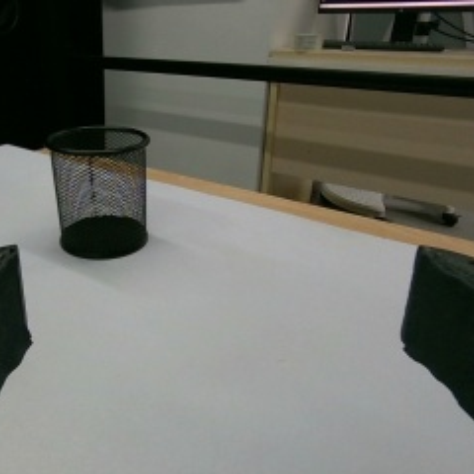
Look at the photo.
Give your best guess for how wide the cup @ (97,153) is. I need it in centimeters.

7.6 cm.

